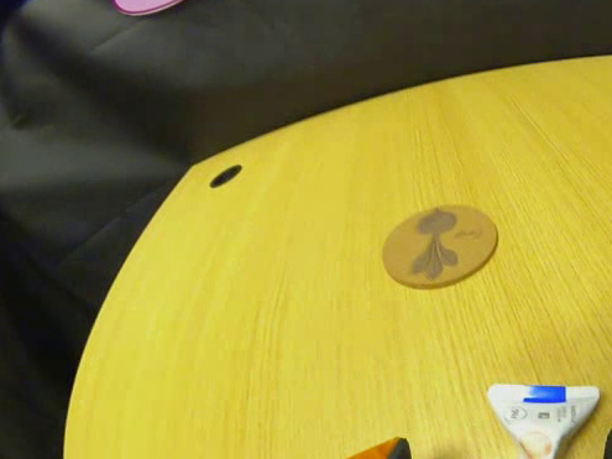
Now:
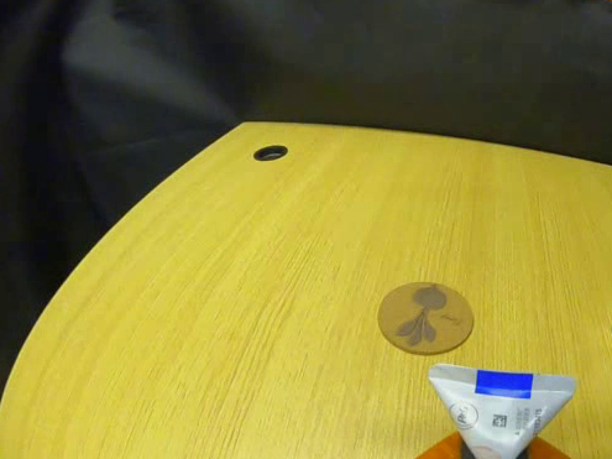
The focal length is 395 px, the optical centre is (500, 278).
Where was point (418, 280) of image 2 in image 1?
[416, 212]
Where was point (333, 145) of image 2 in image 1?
[285, 141]
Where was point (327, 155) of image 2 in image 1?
[281, 152]
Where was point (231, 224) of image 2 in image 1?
[207, 246]
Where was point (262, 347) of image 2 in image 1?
[268, 346]
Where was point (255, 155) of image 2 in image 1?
[211, 185]
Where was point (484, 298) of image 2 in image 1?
[497, 202]
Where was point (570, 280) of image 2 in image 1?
[586, 160]
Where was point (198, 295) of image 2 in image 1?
[191, 323]
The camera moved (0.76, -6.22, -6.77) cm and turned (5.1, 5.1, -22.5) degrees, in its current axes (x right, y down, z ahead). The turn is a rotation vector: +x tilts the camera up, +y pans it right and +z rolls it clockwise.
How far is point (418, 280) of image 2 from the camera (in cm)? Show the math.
In image 1: (416, 212)
Lens distortion: too large to triangulate
Depth by eye ~ 38.5 cm
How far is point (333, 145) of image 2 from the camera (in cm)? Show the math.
In image 1: (285, 141)
Lens distortion: too large to triangulate
Depth by eye ~ 57.7 cm
